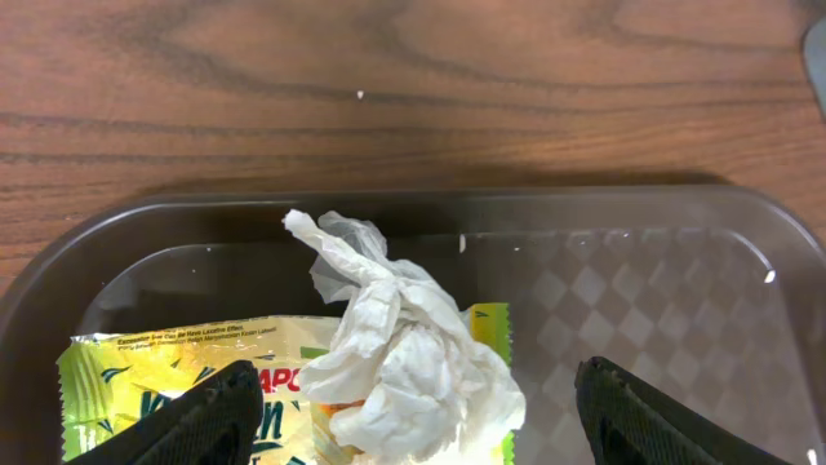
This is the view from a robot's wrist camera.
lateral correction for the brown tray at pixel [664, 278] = right
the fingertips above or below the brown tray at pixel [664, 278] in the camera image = below
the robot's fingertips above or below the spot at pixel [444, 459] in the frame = above
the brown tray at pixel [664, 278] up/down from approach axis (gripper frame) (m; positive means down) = 0.022
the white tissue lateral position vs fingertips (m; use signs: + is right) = -0.002
